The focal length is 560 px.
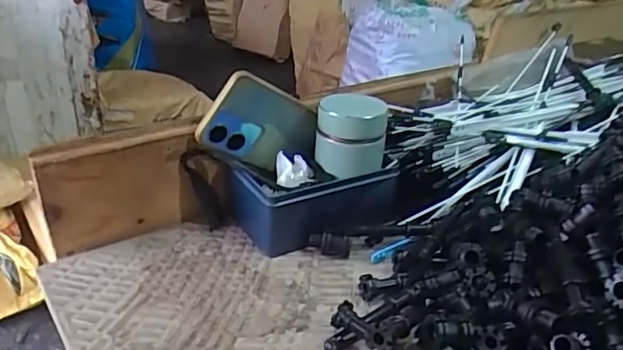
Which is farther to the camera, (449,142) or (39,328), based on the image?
(39,328)

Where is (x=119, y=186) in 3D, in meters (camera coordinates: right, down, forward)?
(-0.167, 0.010, 0.479)

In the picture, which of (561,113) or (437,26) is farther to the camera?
(437,26)

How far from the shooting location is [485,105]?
586mm

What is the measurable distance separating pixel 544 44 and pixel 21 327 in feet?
5.090

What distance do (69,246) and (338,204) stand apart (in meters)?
0.248

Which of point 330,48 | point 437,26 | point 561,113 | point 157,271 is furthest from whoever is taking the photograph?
point 330,48

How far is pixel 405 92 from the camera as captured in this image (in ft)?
2.152

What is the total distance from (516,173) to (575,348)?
0.205 meters

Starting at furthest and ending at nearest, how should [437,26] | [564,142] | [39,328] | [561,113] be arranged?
[437,26] > [39,328] > [561,113] > [564,142]

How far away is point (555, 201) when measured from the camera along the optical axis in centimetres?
45.6

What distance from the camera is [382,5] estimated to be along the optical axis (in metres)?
2.192

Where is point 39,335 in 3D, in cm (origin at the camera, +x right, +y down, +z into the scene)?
(-76.3, 45.1, 154.4)

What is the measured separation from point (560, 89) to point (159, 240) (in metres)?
0.442

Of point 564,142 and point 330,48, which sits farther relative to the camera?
point 330,48

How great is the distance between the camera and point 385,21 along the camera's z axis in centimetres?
202.0

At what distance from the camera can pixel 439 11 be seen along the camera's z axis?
210.0cm

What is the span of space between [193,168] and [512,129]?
306 millimetres

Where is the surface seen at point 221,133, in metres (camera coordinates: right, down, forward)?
(-0.083, -0.038, 0.511)

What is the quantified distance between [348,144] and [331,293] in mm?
136

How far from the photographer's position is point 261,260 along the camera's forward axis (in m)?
0.491

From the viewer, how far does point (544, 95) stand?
22.90 inches

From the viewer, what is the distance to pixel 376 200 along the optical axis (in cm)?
54.3
